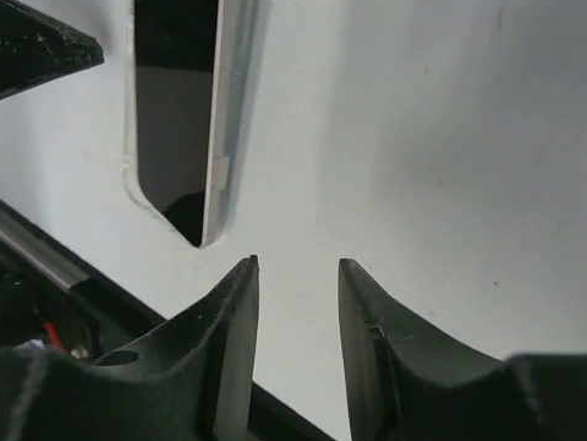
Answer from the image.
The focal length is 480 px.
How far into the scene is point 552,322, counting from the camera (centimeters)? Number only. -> 16.9
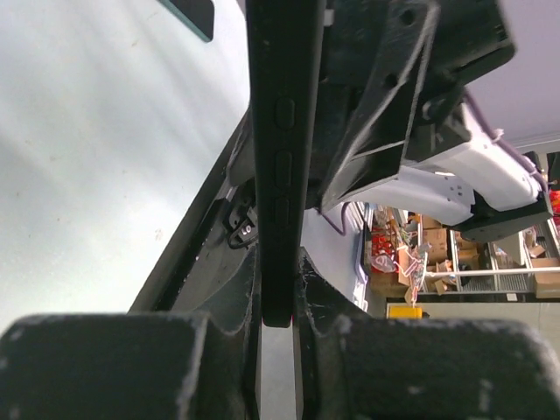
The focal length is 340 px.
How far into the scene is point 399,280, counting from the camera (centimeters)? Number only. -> 390.6
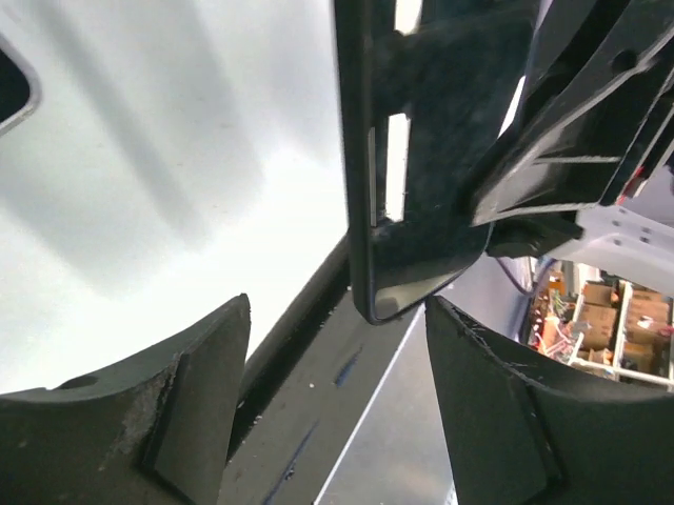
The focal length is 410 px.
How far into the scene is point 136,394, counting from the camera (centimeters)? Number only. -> 6.8
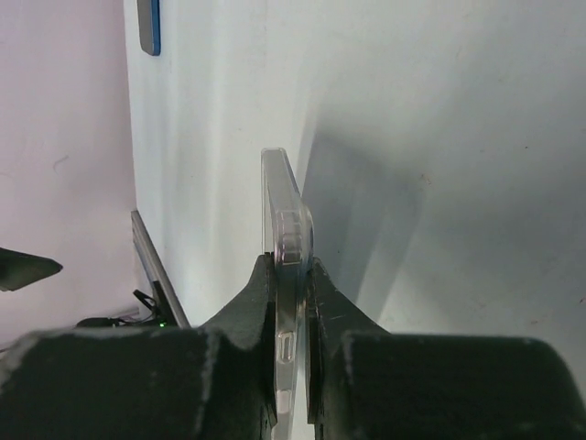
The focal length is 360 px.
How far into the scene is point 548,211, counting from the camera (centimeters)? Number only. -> 9.8
